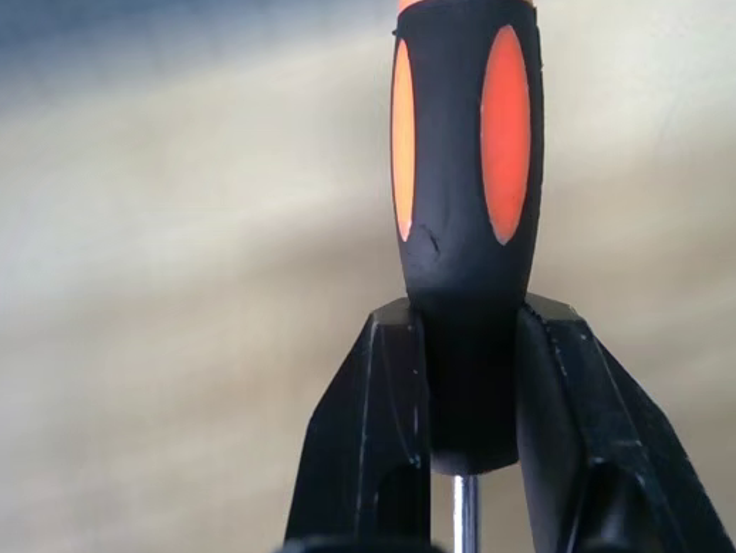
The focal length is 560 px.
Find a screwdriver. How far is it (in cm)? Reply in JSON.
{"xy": [468, 61], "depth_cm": 8.3}
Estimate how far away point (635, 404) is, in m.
0.07
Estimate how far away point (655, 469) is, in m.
0.06
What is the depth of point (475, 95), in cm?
8.3
